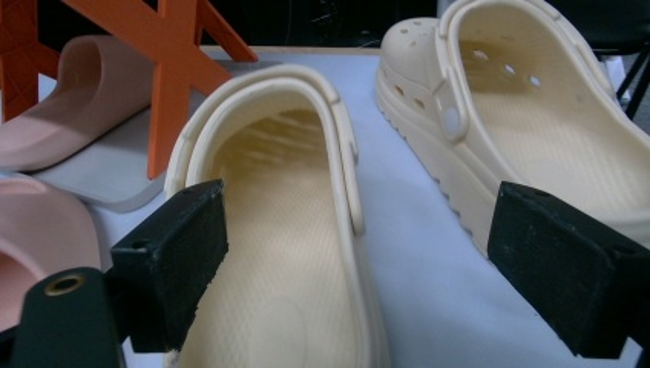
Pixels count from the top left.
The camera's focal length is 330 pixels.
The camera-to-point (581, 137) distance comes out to 19 cm.
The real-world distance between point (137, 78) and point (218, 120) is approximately 27 cm.
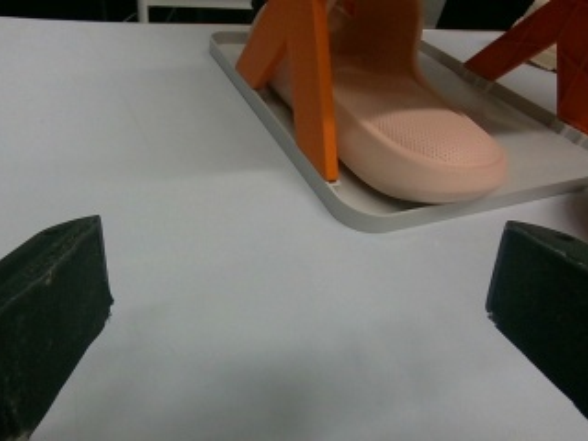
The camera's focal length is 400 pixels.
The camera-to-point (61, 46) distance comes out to 30 cm.
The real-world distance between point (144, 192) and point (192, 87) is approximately 13 cm.
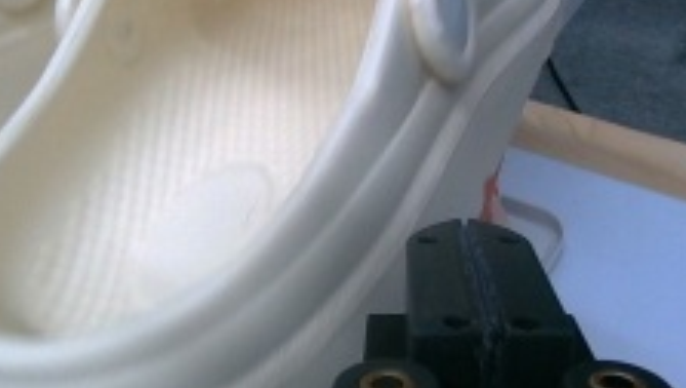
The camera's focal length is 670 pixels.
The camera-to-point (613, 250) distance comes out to 36 cm.
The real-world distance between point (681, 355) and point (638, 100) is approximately 120 cm.
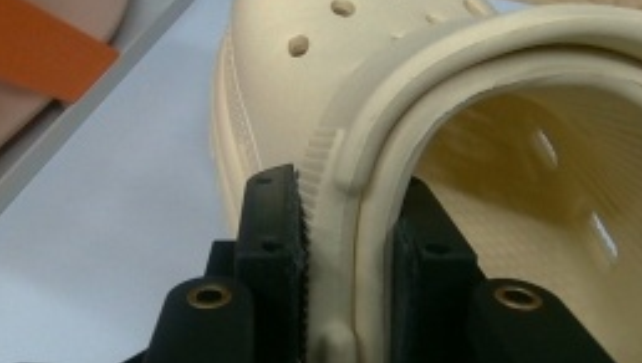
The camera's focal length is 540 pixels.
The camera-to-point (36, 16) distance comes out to 20 cm.
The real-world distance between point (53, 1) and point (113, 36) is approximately 4 cm.
